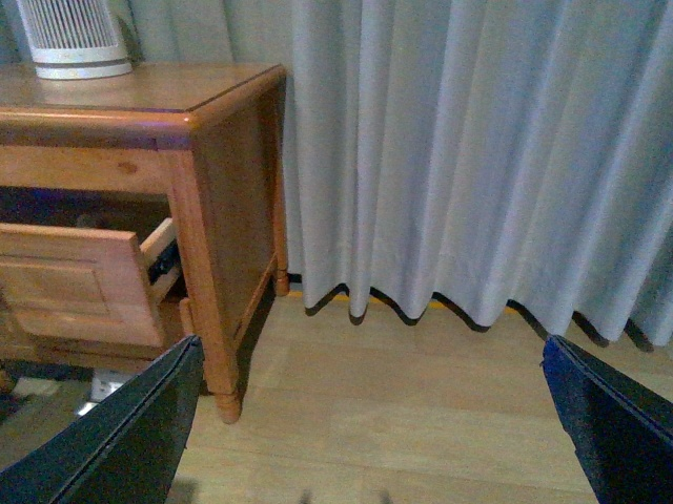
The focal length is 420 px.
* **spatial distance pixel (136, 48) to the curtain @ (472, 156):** 63.2 centimetres
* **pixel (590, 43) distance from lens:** 63.1 centimetres
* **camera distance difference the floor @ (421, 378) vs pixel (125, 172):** 35.2 centimetres
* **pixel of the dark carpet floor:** dark carpet floor not visible
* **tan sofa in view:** no
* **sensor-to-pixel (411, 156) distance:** 77.8 centimetres
